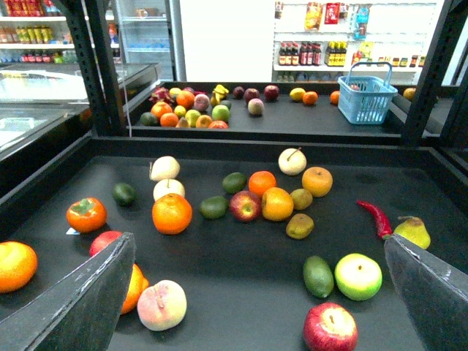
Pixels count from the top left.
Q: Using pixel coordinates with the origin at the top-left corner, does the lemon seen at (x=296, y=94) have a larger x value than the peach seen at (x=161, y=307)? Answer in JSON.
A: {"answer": "yes"}
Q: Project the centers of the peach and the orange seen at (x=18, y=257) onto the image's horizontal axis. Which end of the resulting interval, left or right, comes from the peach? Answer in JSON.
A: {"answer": "right"}
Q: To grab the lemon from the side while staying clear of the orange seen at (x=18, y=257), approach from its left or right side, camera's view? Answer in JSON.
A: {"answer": "right"}
